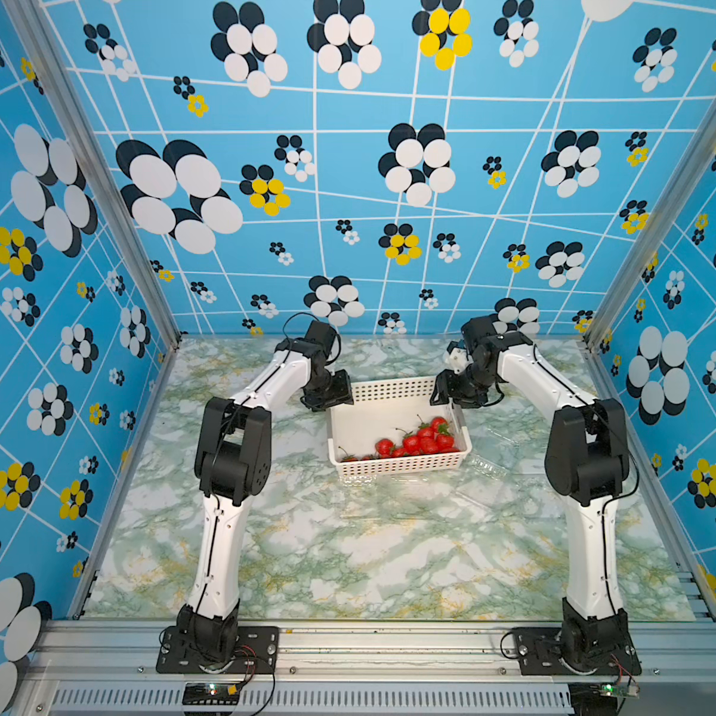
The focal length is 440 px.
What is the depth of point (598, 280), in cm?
111.4
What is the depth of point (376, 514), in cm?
91.1
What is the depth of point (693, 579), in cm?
84.7
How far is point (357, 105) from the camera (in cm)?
82.2
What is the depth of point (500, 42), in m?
0.75
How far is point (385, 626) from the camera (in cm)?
79.0
